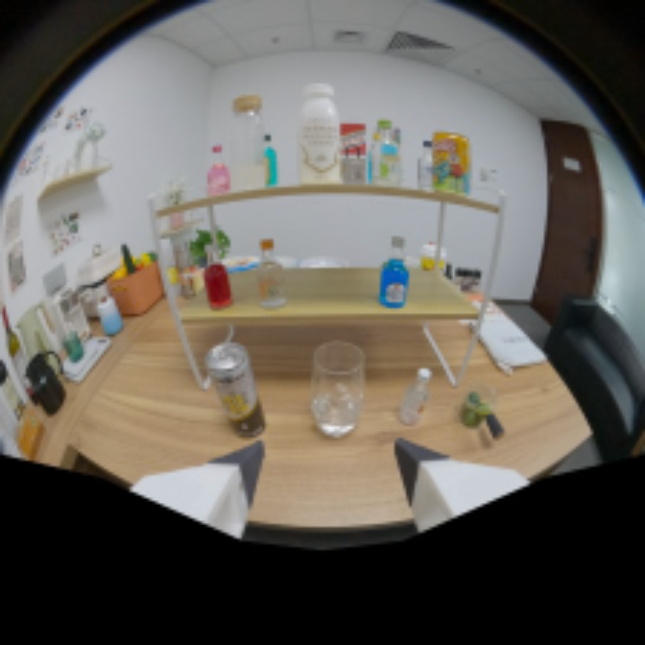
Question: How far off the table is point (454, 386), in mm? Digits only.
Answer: 0

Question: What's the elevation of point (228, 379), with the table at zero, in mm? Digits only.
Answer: 129

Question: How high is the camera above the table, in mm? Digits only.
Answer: 329

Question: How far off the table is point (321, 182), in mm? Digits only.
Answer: 330

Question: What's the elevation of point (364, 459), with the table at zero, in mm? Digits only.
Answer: 0

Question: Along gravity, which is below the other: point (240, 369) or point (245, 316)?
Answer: point (240, 369)

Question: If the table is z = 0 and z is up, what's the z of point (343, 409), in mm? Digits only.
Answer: 76

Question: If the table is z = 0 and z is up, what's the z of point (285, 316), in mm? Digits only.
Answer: 156

